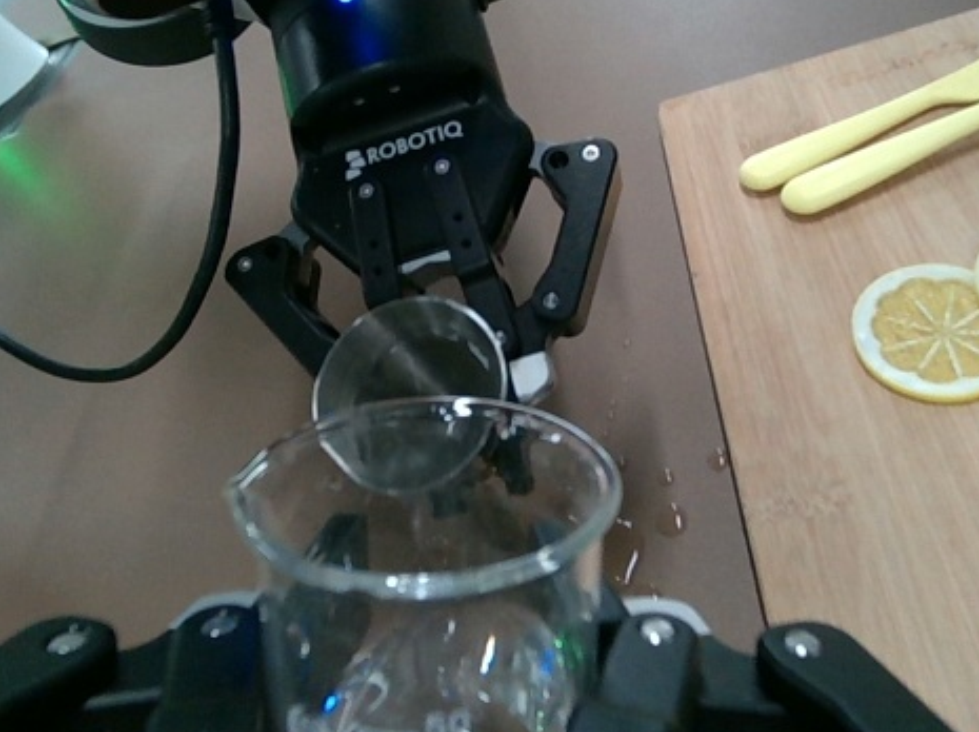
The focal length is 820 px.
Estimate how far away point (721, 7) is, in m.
0.503
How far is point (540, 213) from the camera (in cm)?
43.8
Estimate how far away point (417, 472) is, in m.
0.146
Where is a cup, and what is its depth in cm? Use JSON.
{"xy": [426, 533], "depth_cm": 14.4}
